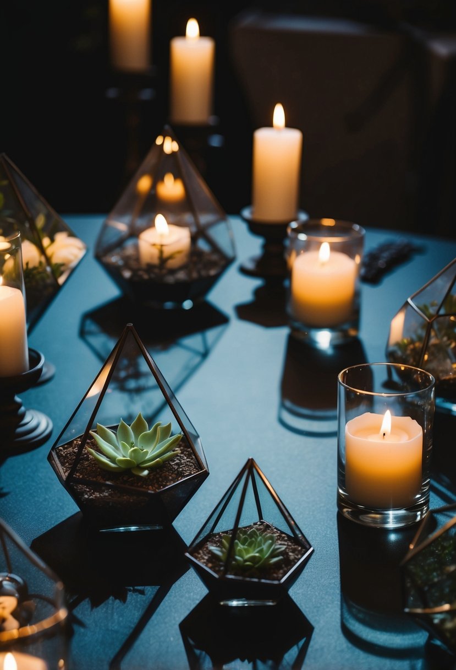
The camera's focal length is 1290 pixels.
**how far away is the glass votive holder seen at (384,443) from the camera in this shot
[A] 1.05 meters
[B] 2.04 meters**
[A] 1.05 meters

**Quick one: depth of the black metal candle holder seen at (270,246)?
[A] 1.66 meters
[B] 0.39 meters
[C] 0.63 meters
[D] 1.03 meters**
[A] 1.66 meters

**Tell me how long the glass votive holder seen at (384,443) is, end to end.
[A] 0.14 meters
[B] 0.34 meters
[C] 0.21 meters**
[A] 0.14 meters

**Tell me if the diamond-shaped glass terrarium seen at (130,446) would slide into a 0.2 meters opening without touching the sides.
[A] No
[B] Yes**
[B] Yes

**From the camera, how far is the blurred candle in background seen at (276,171)?
[A] 0.56 meters
[B] 1.63 meters
[C] 1.14 meters
[D] 0.80 meters**
[B] 1.63 meters

